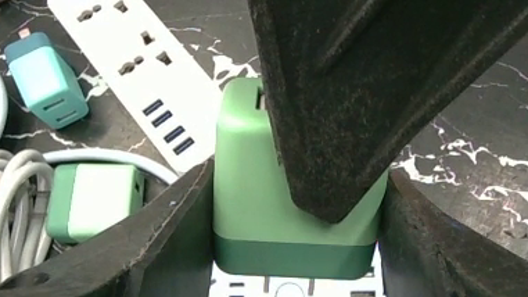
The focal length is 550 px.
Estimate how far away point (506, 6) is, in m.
0.08
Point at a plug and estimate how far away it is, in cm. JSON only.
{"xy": [295, 193], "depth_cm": 11.3}
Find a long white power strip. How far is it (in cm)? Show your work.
Pixel: (135, 63)
Edge pixels: (113, 88), (176, 38)
Apparent size = sqrt((176 - 113)**2 + (88 - 38)**2) = 80 px
True size ~ 4.8 cm
Depth = focal length * true size / apparent size = 550 * 4.8 / 80 = 33.0 cm
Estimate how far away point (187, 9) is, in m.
0.38
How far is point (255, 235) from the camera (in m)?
0.13
